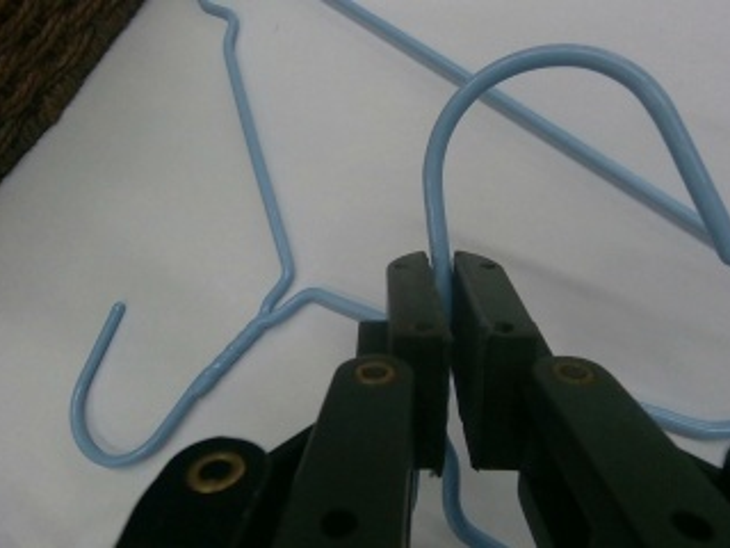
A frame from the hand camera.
So how far away from us is the surface at <313, 375> in this picture? Use m.
Answer: 0.170
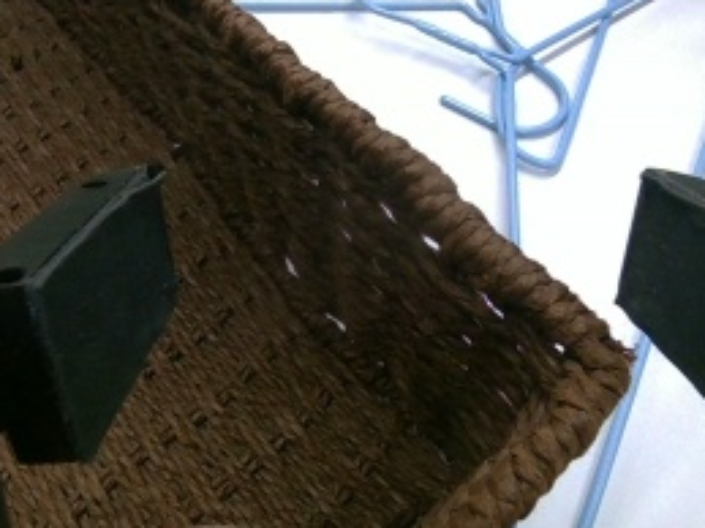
So how far away from us is the surface at <145, 273> in this picture? Use m.
Answer: 0.094
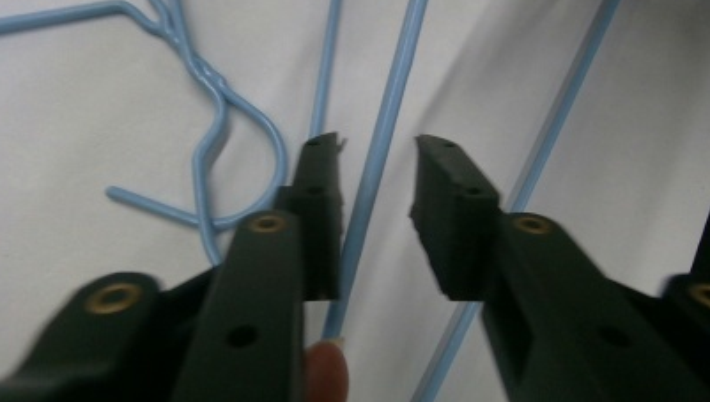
So how far away from us is the surface at <296, 54> in this picture? Use m.
Answer: 0.158
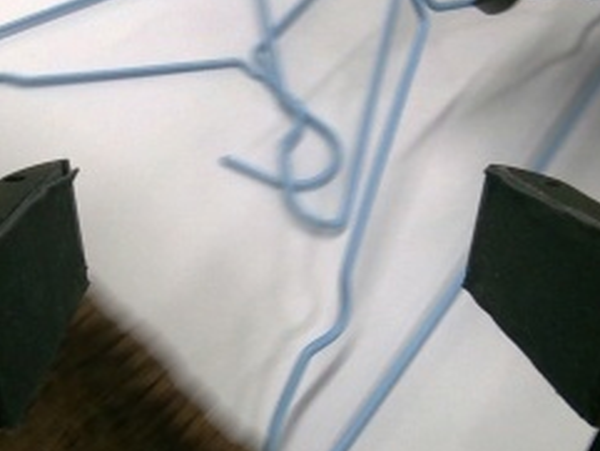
So how far away from us is the surface at <501, 90> in this picture? Use m.
Answer: 0.334
